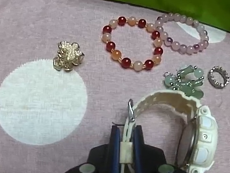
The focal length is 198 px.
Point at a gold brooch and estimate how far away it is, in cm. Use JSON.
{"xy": [68, 56], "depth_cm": 14.6}
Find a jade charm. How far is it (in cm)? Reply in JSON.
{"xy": [186, 81], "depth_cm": 15.9}
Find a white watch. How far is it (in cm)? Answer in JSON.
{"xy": [198, 134], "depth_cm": 10.0}
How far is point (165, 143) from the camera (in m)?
0.137
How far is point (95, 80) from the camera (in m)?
0.152
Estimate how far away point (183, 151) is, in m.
0.120
